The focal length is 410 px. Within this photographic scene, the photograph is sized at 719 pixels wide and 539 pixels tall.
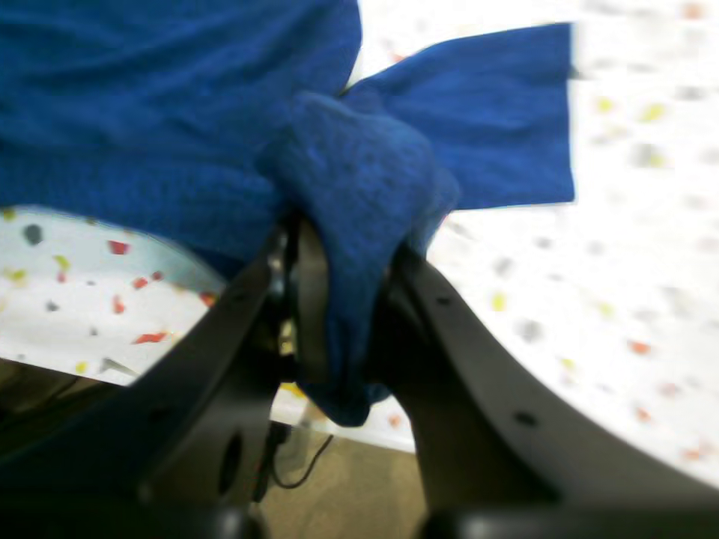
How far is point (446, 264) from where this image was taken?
0.23 metres

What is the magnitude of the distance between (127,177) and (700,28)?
1.040ft

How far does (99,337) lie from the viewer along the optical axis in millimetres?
243

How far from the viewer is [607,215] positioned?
0.23 metres

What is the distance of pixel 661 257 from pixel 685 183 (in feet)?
0.14

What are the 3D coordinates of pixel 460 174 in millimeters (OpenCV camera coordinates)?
(56, -53, 231)

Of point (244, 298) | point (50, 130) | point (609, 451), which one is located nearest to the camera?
point (609, 451)

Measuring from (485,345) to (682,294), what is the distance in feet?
0.71

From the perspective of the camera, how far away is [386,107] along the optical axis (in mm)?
228

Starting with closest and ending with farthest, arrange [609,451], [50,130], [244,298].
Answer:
[609,451], [244,298], [50,130]

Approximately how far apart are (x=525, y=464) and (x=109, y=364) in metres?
0.26

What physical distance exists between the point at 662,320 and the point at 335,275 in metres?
0.21

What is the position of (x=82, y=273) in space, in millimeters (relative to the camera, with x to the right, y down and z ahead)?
(-173, 3, 247)

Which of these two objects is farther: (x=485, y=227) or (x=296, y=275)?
(x=485, y=227)

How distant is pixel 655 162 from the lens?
0.23 meters

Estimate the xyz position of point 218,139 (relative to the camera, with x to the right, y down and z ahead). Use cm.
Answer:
(-7.7, -7.0, 21.9)

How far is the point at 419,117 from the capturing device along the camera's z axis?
0.23 meters

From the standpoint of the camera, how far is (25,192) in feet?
0.72

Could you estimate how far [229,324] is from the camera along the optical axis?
2.99 inches

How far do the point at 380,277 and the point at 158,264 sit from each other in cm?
19.5

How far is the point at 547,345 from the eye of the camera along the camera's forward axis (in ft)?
0.76

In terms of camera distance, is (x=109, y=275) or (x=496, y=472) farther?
(x=109, y=275)
